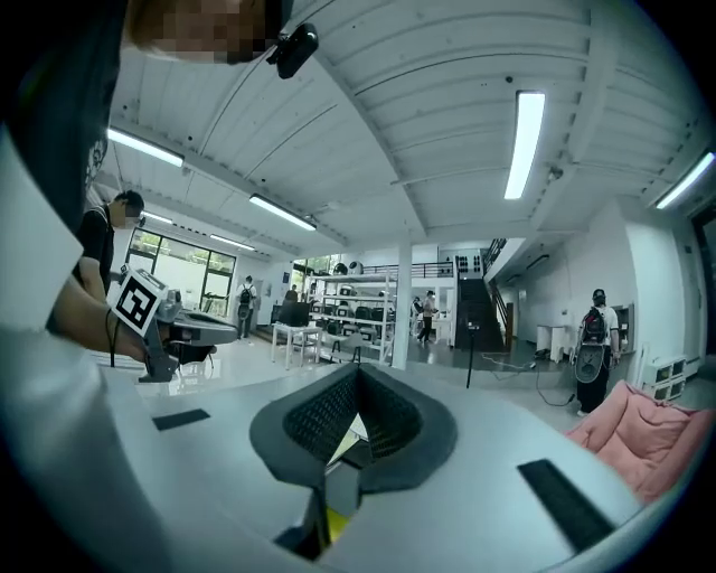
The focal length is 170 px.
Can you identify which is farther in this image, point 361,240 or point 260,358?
point 361,240

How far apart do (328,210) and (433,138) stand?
215.3cm

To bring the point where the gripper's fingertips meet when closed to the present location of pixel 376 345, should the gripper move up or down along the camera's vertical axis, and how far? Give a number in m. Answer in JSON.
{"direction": "down", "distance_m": 1.081}

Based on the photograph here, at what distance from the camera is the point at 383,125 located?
1299 millimetres

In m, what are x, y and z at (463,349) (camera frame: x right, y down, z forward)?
(2.774, 1.783, 3.905)

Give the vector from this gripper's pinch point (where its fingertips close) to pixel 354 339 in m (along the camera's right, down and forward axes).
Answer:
(-0.075, 0.982, 2.865)

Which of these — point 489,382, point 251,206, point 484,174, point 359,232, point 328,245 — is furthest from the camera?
point 328,245

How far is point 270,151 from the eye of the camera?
1.634 m

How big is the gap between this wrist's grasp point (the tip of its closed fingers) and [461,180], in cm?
257.5

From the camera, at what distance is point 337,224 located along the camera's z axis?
3.540m

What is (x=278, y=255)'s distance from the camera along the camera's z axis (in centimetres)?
537.9

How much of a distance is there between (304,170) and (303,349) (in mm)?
3362

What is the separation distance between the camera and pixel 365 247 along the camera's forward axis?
155.75 inches

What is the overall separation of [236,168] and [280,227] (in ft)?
6.639

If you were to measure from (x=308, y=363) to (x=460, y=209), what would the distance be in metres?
4.020

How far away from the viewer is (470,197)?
209.0 centimetres

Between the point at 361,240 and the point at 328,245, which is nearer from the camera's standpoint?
the point at 361,240

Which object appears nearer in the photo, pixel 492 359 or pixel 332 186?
pixel 332 186

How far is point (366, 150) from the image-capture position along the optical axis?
1.621 meters

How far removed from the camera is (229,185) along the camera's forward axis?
6.344ft

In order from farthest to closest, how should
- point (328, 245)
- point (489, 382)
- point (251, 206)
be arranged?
point (328, 245) → point (251, 206) → point (489, 382)

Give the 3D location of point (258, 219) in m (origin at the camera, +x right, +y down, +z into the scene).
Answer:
(-2.294, -1.438, 3.466)

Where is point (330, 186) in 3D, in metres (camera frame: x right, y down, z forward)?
(-0.417, -1.427, 2.316)

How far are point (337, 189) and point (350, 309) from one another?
234.5cm

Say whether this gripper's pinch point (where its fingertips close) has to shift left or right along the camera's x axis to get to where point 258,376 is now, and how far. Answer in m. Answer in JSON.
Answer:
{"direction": "left", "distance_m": 1.633}

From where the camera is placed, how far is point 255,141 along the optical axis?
145.9cm

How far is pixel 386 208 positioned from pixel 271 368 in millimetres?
3547
